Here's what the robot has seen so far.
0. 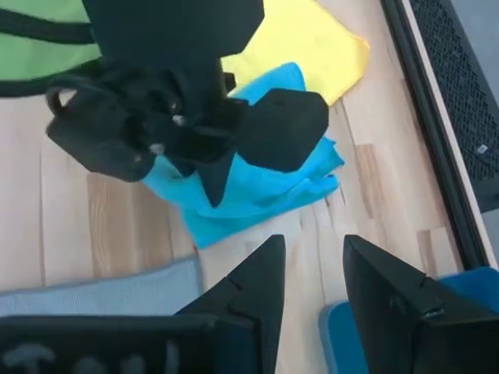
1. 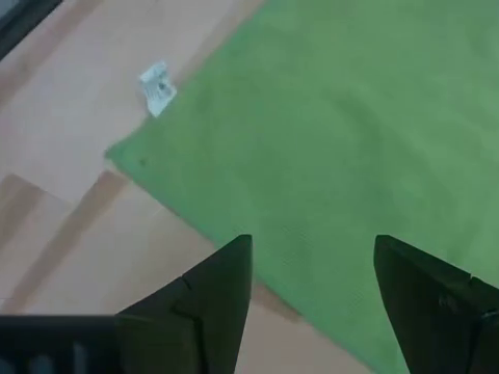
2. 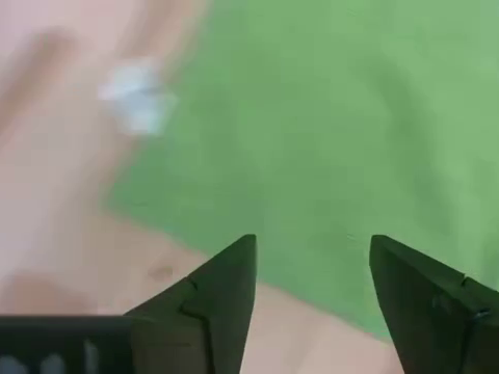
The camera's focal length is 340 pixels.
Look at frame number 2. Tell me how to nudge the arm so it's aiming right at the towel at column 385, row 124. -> Right 4.4 centimeters; up 2.5 centimeters
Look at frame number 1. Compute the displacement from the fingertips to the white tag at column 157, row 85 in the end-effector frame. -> Left 9.1 centimeters; up 4.1 centimeters; forward 12.8 centimeters
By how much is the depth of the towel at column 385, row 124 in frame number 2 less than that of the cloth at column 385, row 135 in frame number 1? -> 4.1 centimeters
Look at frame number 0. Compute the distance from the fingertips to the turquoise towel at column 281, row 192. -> 26.2 centimeters
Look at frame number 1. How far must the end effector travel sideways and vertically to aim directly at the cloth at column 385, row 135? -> Right 5.6 centimeters; up 1.1 centimeters
